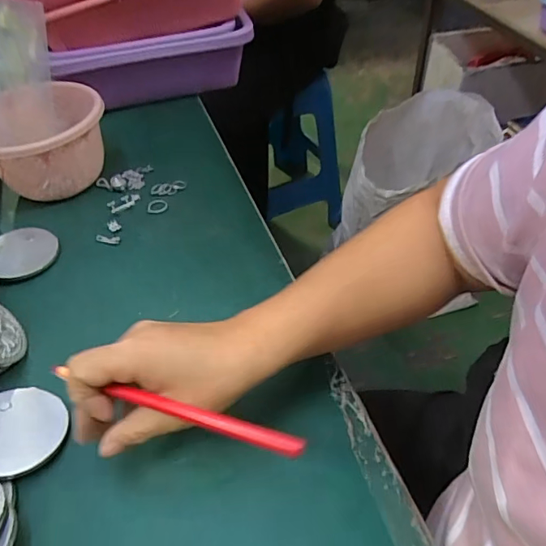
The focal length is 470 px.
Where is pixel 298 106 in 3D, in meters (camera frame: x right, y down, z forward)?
(0.069, -0.443, 1.276)

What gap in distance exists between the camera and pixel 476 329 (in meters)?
0.515

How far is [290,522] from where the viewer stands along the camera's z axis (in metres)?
0.306

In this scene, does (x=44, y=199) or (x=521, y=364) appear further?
(x=44, y=199)

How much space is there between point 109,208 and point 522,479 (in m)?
0.478

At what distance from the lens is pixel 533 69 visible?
4.287 feet

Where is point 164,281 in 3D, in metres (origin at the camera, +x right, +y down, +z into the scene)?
(-0.110, 0.009, 0.480)

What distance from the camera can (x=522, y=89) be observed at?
4.322 ft

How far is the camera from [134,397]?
287 millimetres

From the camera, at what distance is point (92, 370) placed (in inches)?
10.77

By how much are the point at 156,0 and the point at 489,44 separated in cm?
119.3

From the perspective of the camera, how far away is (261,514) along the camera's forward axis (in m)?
0.310

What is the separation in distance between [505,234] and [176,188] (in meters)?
0.393

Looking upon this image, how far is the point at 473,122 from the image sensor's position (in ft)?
3.288

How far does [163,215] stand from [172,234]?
3.5cm

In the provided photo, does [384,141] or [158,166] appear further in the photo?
[384,141]

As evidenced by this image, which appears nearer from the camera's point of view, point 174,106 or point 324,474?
point 324,474

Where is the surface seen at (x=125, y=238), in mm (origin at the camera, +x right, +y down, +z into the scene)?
(-159, -37, 515)

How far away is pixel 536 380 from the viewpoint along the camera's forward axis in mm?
223

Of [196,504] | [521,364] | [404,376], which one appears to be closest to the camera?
[521,364]

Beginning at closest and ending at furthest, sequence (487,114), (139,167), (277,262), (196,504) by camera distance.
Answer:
(196,504)
(277,262)
(139,167)
(487,114)

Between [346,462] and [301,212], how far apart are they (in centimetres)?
123.4

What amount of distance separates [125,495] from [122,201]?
1.100ft
